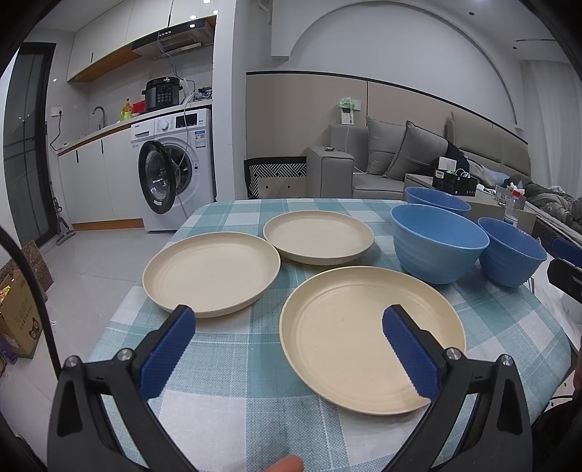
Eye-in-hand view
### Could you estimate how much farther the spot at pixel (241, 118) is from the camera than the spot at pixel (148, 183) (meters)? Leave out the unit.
0.23

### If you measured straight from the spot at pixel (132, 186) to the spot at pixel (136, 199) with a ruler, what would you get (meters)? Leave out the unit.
0.11

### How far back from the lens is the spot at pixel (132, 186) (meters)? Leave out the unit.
1.42

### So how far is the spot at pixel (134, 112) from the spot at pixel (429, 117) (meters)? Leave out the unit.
2.81

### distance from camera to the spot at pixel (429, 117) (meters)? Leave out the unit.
1.61

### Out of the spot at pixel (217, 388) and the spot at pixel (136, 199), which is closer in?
spot at pixel (217, 388)

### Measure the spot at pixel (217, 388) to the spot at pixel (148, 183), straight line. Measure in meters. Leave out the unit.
1.53

